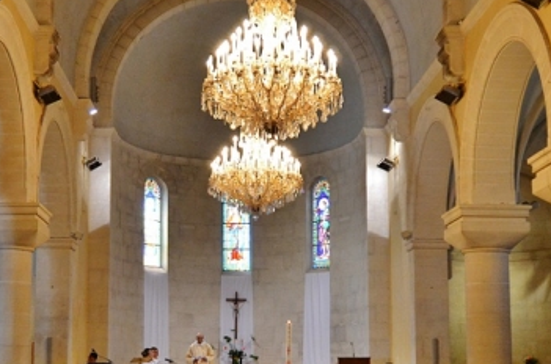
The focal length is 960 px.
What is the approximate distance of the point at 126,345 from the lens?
22.4m

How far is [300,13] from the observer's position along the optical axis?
22.4 metres

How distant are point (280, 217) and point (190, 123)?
3.45m

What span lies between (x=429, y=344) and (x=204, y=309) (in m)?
8.88

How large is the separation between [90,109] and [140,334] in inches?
274

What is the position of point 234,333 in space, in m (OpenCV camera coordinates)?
(-1.05, 3.91, 24.58)

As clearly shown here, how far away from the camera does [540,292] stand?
23057mm

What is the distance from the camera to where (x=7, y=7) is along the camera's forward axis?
496 inches

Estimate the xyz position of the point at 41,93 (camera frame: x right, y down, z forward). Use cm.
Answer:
(-348, -132, 1416)

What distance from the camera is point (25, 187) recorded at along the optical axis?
13.4 meters

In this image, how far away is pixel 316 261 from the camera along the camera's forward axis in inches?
984

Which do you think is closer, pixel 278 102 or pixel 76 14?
pixel 278 102

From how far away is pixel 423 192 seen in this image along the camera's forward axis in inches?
706

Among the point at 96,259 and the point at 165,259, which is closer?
the point at 96,259

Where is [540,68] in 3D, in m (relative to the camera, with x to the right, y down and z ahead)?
(3.04, -1.30, 11.36)

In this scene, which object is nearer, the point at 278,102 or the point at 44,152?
the point at 278,102

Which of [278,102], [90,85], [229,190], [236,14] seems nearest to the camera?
[278,102]

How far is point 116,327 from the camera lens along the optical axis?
21.9 m

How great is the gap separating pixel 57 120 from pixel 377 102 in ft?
25.1

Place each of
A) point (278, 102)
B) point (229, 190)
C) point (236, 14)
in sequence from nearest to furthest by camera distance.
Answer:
point (278, 102) < point (229, 190) < point (236, 14)

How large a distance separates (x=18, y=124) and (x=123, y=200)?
31.7ft

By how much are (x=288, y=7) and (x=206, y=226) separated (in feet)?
44.5

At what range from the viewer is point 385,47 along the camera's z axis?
837 inches
